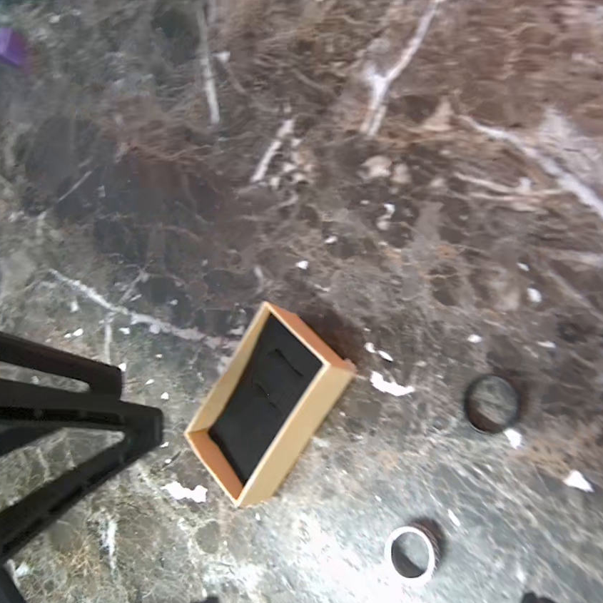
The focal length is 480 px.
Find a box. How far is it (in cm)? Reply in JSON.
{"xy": [288, 375], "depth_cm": 22.8}
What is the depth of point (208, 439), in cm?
24.5
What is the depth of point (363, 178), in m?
0.244
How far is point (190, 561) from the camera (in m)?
0.263
